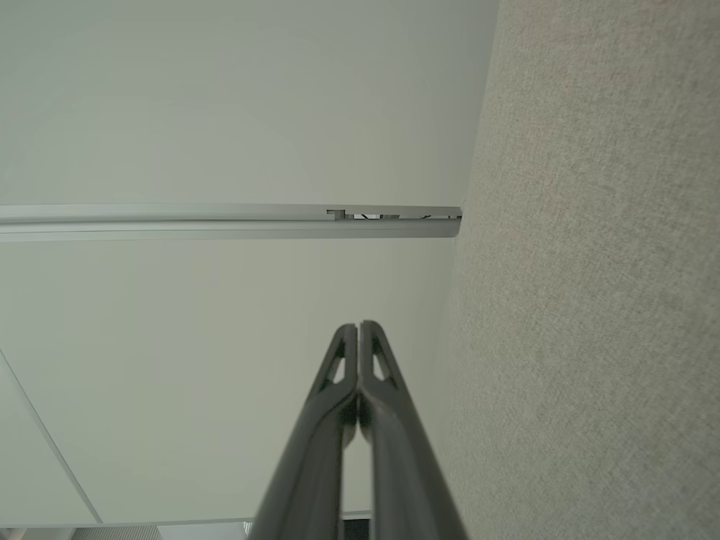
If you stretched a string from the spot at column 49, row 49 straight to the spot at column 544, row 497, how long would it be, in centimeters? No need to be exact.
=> 88 centimeters
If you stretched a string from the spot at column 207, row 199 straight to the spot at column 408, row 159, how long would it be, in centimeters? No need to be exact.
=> 38 centimeters
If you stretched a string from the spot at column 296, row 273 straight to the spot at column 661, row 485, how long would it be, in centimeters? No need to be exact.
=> 68 centimeters
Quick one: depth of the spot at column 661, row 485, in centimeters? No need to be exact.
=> 13 centimeters
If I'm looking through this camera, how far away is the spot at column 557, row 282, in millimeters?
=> 208 millimeters
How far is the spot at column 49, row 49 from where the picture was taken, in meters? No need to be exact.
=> 0.60 meters
